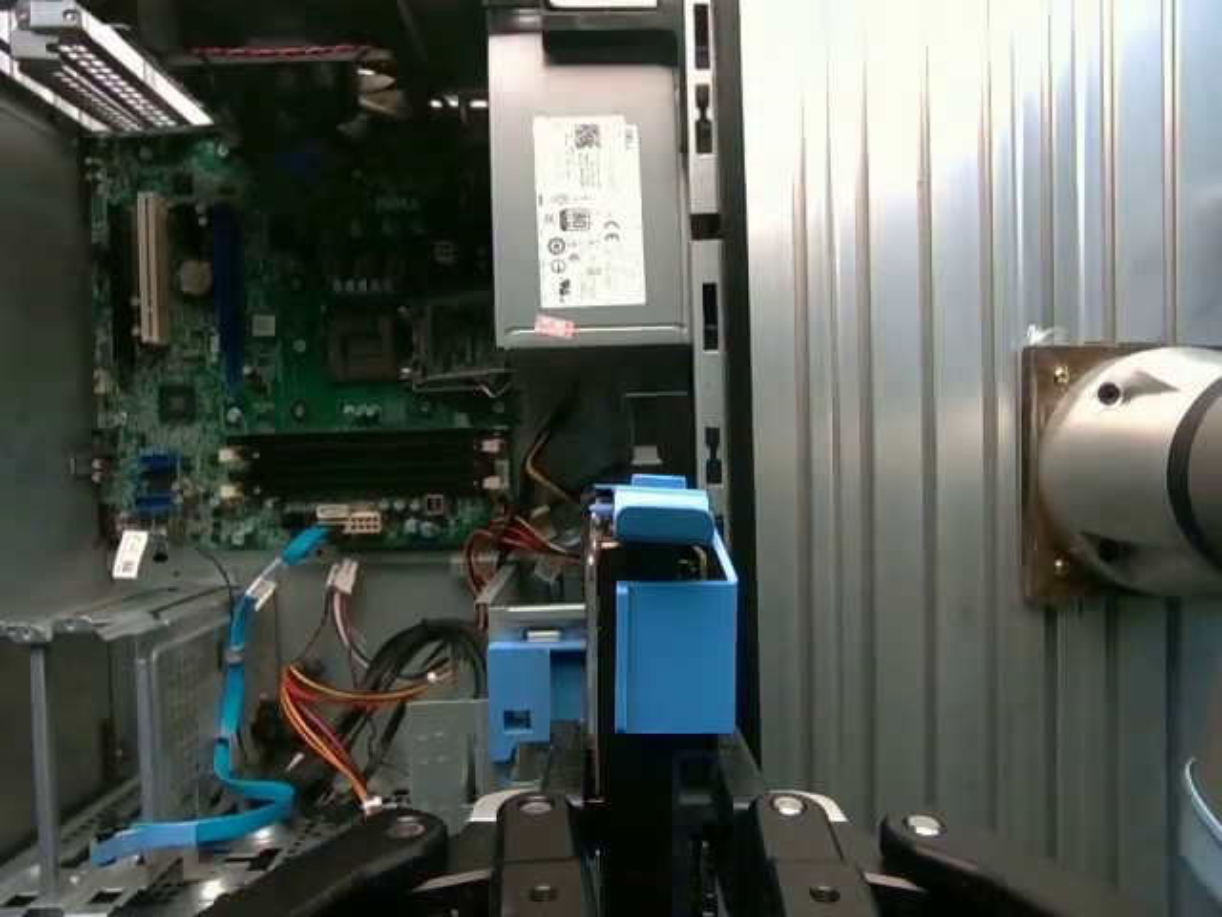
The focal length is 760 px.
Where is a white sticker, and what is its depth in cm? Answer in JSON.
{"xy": [587, 157], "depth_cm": 30.7}
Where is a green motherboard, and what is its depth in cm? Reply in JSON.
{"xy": [302, 371], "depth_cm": 44.2}
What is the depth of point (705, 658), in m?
0.122
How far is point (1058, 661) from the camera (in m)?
0.478
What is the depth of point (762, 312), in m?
0.469
